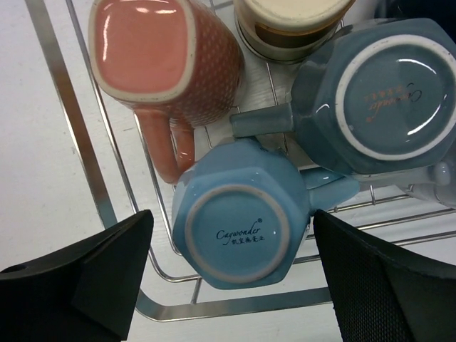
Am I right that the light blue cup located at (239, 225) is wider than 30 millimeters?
yes

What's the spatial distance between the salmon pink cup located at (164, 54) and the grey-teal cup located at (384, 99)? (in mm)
around 93 millimeters

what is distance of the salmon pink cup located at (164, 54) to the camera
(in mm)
around 121 millimeters

